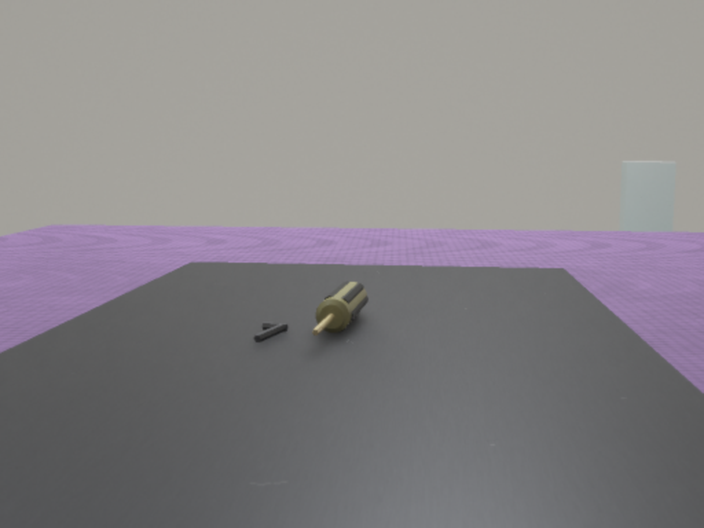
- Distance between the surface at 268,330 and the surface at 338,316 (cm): 4 centimeters
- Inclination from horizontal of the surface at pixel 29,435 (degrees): 0°
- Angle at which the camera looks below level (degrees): 7°
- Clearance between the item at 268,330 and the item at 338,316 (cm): 2 centimeters
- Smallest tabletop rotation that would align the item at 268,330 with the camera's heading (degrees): 19°
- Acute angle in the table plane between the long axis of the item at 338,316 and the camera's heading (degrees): 9°
